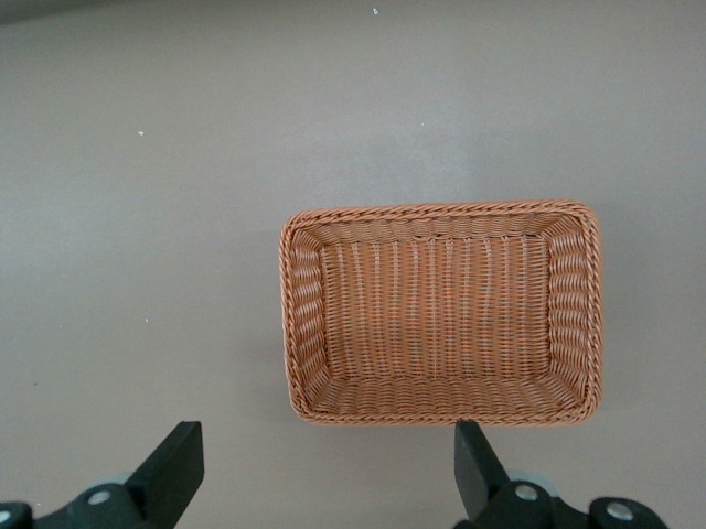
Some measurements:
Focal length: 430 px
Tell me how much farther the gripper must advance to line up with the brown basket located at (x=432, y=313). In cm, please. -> 35.3 cm.
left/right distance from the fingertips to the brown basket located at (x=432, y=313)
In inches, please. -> Right by 4.0 in.
